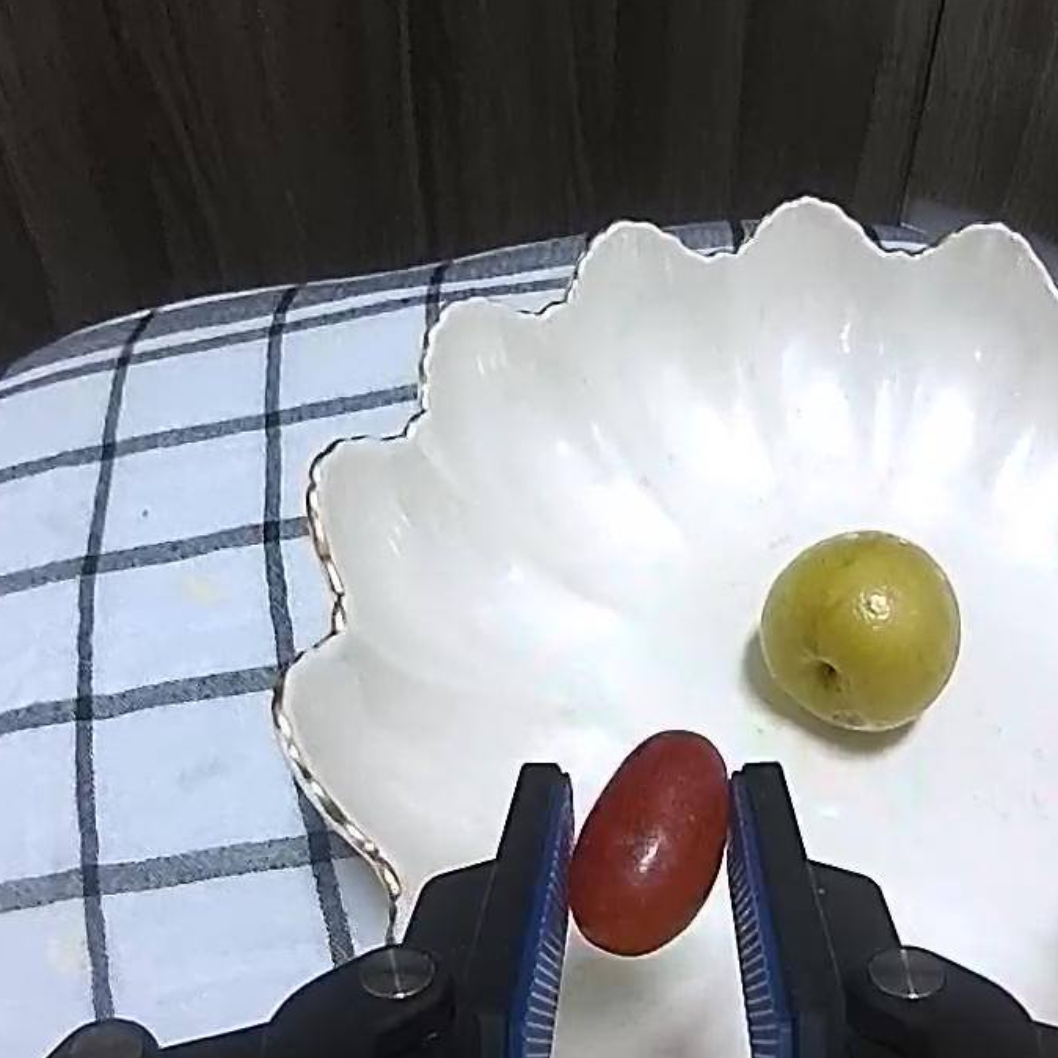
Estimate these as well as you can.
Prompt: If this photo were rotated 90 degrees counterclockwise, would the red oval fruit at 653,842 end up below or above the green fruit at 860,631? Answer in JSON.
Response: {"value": "below"}

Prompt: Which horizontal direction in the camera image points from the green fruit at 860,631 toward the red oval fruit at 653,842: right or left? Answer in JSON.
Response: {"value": "left"}

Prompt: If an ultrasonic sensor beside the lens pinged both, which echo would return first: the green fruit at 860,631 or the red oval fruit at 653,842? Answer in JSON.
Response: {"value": "the red oval fruit"}

